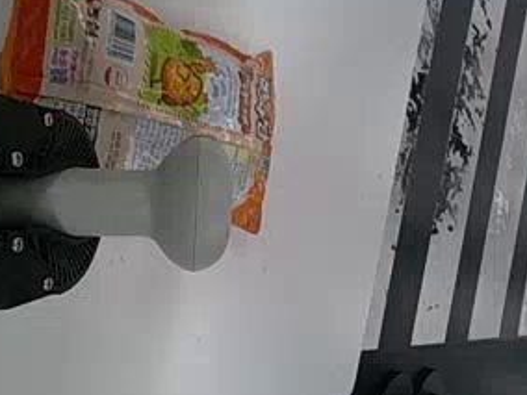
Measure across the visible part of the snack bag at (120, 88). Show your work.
Actual size ≈ 21.0 cm
Endpoints: (6, 44), (269, 146)
Size in the image = √((269 − 6)² + (146 − 44)²) = 282 px
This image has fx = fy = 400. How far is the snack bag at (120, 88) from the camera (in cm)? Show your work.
Distance = focal length × actual size / size in the image = 400 × 21.0 / 282 = 29.8 cm
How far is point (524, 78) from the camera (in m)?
2.755
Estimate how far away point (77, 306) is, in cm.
32.2
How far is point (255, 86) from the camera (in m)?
0.338
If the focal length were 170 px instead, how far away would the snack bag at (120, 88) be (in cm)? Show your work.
Distance = focal length × actual size / size in the image = 170 × 21.0 / 282 = 12.7 cm
